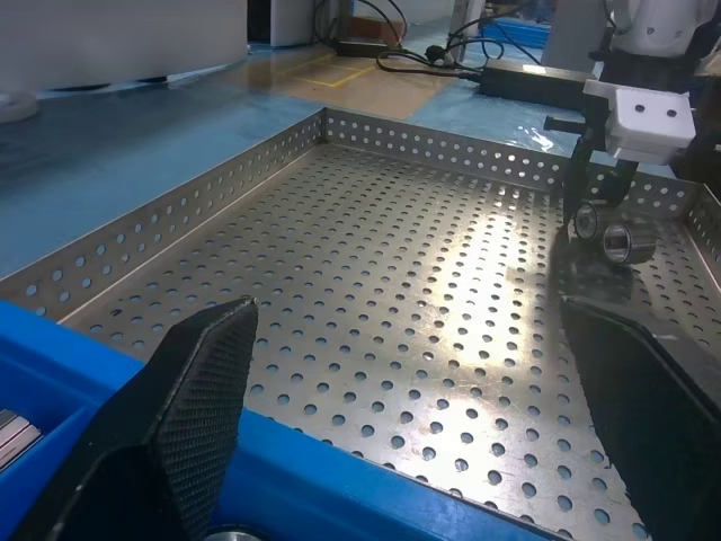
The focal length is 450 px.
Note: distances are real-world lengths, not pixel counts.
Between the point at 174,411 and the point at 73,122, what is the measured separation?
53.6cm

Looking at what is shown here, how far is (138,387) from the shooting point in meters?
0.07

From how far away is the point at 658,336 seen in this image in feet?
0.24

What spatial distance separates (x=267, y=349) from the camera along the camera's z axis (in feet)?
0.78

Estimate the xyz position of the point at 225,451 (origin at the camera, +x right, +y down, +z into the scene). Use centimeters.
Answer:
(-2.5, 3.4, 8.2)

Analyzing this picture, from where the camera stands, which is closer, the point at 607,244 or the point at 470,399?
the point at 470,399

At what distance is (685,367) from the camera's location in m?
0.07

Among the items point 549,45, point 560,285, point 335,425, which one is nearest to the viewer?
point 335,425

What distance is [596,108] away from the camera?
330 mm

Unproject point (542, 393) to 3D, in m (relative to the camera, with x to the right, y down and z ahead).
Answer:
(0.096, 0.065, 0.229)

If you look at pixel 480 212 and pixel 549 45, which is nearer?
pixel 480 212

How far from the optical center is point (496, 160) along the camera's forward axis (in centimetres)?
46.3

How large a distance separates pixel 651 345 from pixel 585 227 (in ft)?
1.11

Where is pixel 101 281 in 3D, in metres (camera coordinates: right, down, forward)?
(-0.153, 0.007, 0.263)

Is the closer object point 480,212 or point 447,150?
point 480,212

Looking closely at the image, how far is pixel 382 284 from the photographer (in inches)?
11.69

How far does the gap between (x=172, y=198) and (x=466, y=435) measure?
9.55 inches

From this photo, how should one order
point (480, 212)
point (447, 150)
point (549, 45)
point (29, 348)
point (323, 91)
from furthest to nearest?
point (549, 45), point (323, 91), point (447, 150), point (480, 212), point (29, 348)

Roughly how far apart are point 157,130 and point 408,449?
449 millimetres

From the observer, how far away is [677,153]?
294mm

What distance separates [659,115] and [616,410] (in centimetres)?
29.8

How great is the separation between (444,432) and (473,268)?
14.8 centimetres

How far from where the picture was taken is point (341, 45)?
37.24 inches
